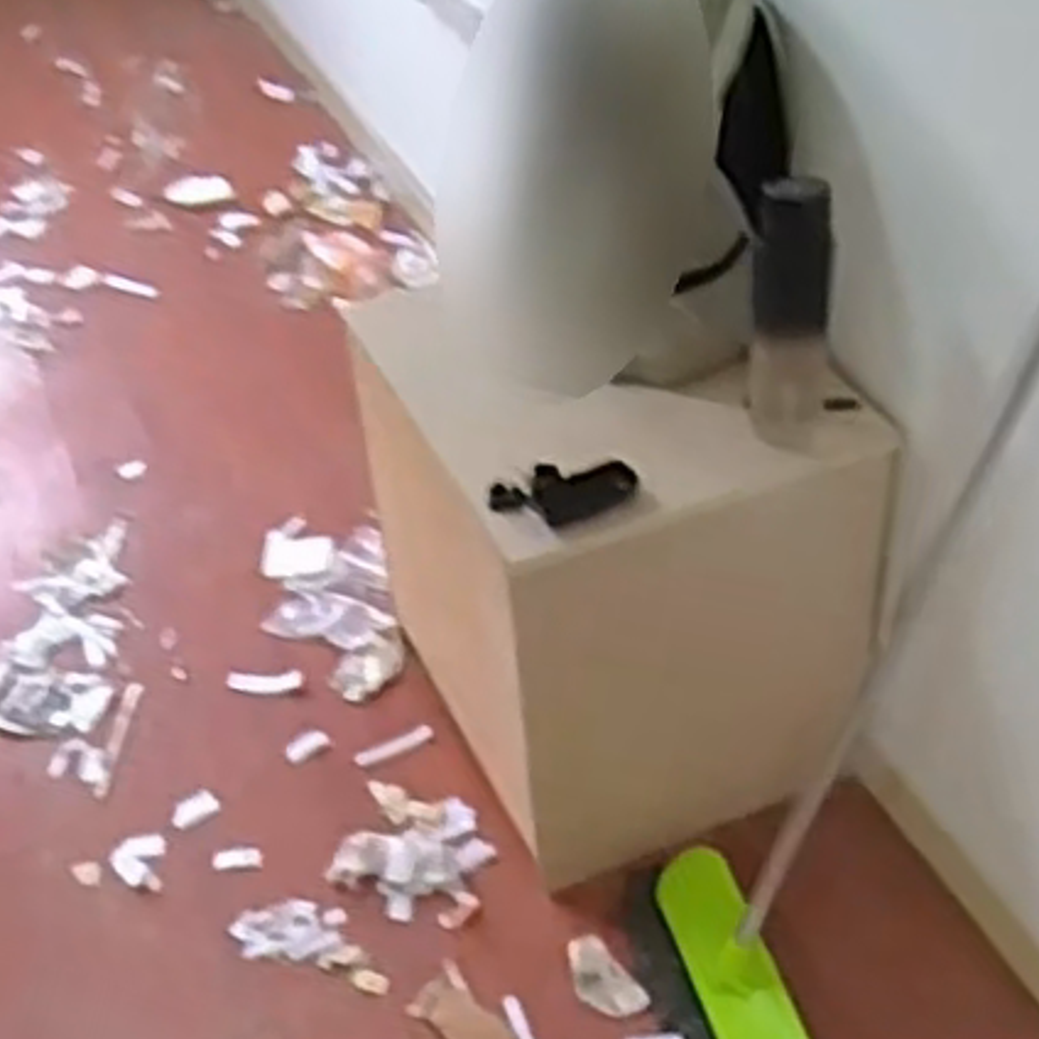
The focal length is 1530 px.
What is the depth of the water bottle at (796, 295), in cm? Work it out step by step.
Edge pixels: (794, 174), (788, 447)
True size ≈ 27.9 cm
Size in the image = √((794 - 788)² + (447 - 174)²) = 273 px
Depth = focal length · true size / size in the image = 1530 · 27.9 / 273 = 156.4 cm
